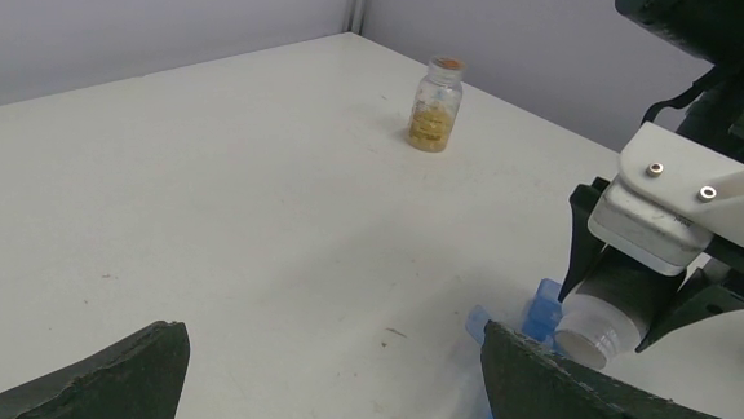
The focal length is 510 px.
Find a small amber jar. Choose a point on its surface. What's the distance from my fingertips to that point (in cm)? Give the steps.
Where the fingertips would meet: at (331, 334), depth: about 14.9 cm
Small amber jar: at (435, 105), depth: about 55.4 cm
Forward = object depth - fingertip depth = 55.4 - 14.9 = 40.5 cm
Right of the fingertips: about 11.5 cm
Down from the fingertips: about -20.1 cm
Total distance = sqrt(forward^2 + right^2 + down^2) = sqrt(40.5^2 + 11.5^2 + (-20.1)^2) = 46.7 cm
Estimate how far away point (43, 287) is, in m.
0.355
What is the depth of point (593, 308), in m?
0.306
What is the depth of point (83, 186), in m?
0.445
